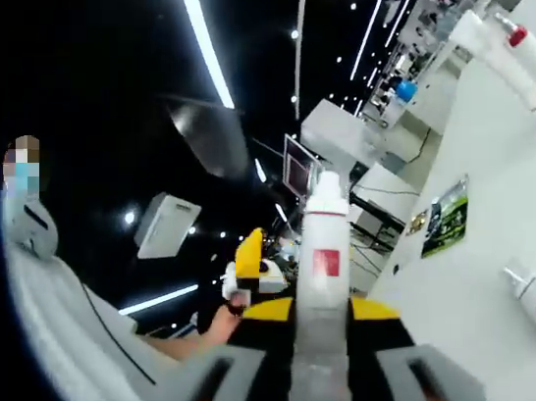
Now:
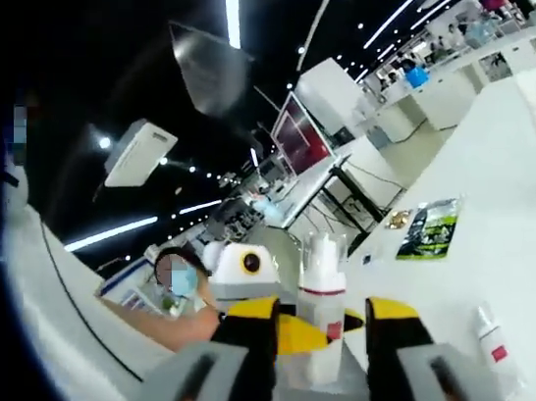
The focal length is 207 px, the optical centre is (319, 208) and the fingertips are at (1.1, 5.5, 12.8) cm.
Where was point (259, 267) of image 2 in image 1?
[268, 270]
